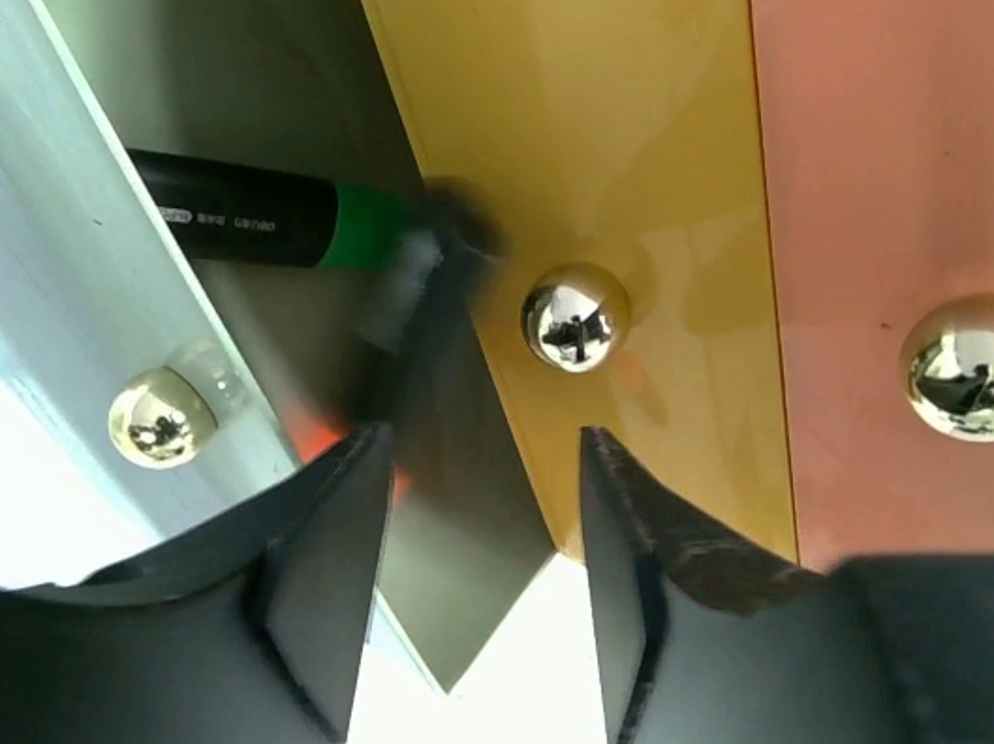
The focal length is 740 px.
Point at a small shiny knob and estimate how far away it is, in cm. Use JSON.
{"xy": [160, 421], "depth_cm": 16.6}
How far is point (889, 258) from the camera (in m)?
0.12
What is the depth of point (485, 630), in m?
0.22
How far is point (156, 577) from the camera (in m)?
0.07
